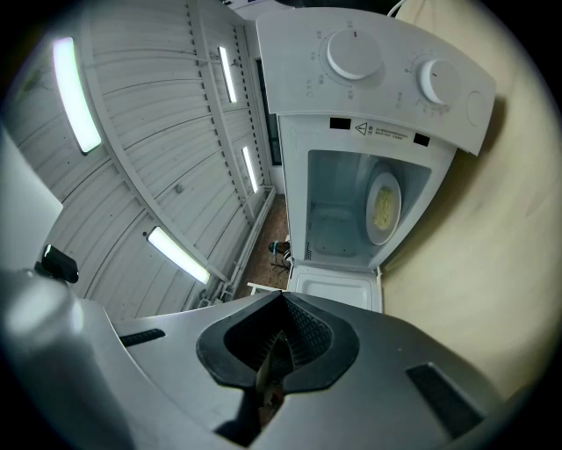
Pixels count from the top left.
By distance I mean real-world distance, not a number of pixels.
What's the distance between the spot at pixel (386, 196) and the spot at pixel (344, 115)? Tell me briefly.
=> Roughly 18 cm.
how far the spot at pixel (284, 286) from the spot at pixel (384, 229)
Tell me briefly.
=> 270 cm or so.
Who's closer to the camera, the spot at pixel (384, 229) or the spot at pixel (344, 115)? Answer in a sentence.
=> The spot at pixel (344, 115) is closest.
Looking at this photo, what's the depth of the spot at pixel (386, 196)? Answer in a sentence.
=> I'd estimate 21 cm.
Does the spot at pixel (284, 286) fall at a range of less than 100 cm from the camera?
=> No.
Tell me the distance from the viewpoint to the spot at pixel (361, 302). Tell me briefly.
=> 29 cm from the camera.
